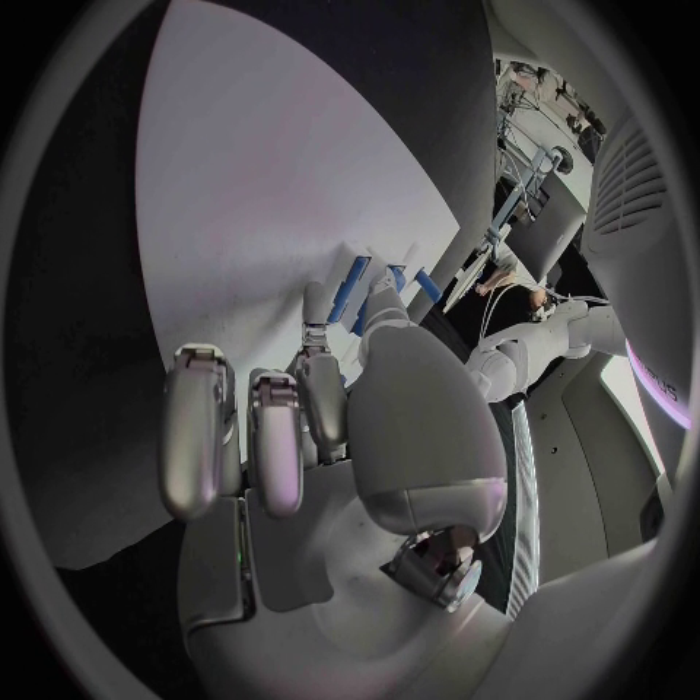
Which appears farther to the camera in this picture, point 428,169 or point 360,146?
point 428,169

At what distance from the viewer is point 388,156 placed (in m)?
0.098

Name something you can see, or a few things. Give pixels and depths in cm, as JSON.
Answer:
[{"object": "flat blue bar", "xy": [350, 286], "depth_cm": 14.1}]

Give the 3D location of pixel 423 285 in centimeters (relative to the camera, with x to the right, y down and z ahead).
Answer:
(11.1, -7.1, 25.4)

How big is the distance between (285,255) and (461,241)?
1.422 ft

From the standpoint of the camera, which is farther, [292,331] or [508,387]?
[508,387]

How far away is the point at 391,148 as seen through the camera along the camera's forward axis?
0.311ft

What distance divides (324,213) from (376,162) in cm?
4.2

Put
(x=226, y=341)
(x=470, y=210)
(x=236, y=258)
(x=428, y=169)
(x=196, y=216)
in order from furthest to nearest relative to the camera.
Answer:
1. (x=470, y=210)
2. (x=428, y=169)
3. (x=226, y=341)
4. (x=236, y=258)
5. (x=196, y=216)

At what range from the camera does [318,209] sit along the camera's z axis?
9.4 cm

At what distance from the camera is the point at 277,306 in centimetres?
12.3

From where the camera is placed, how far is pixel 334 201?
98mm

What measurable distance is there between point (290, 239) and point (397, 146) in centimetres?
8.4

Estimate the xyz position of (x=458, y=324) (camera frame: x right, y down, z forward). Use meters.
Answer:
(1.509, -0.254, 2.318)

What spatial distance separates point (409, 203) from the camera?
0.473 feet

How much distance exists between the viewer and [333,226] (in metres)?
0.110

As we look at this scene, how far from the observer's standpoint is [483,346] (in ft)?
1.188

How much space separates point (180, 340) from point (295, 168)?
8.7 cm
